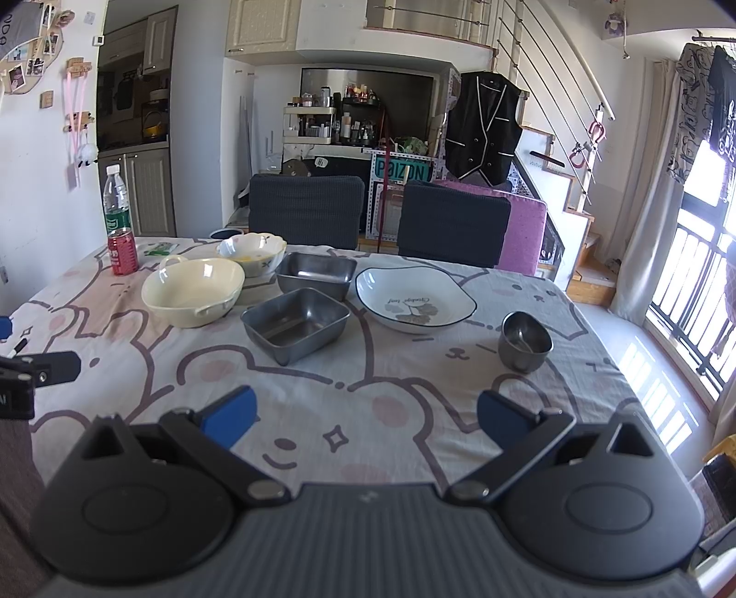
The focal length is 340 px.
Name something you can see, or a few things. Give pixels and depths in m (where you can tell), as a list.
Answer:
- red drink can (122, 250): 0.581 m
- scalloped floral bowl (252, 252)
- small round steel bowl (525, 340)
- water bottle (116, 199)
- cream two-handled bowl (193, 289): 0.557 m

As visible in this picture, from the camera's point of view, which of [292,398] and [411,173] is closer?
[292,398]

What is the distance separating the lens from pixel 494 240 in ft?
3.800

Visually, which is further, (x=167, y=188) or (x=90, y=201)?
(x=167, y=188)

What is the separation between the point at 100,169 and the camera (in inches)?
78.54

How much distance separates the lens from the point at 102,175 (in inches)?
79.78

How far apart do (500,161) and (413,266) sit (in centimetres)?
157.6

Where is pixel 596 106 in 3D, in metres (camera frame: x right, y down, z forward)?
(1.578, -1.423, 1.643)

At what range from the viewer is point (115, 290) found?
1.812ft

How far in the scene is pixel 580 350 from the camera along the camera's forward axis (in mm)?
527

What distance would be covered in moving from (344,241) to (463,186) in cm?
106.5

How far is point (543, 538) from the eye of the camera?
0.133ft

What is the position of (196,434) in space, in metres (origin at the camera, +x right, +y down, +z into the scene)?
(-0.043, 0.030, 0.073)

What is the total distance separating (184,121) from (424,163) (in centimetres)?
167.1

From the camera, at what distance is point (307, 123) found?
202.5 cm

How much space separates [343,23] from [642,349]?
2974 mm

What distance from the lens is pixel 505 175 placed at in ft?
6.269

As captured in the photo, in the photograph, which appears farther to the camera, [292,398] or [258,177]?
[258,177]
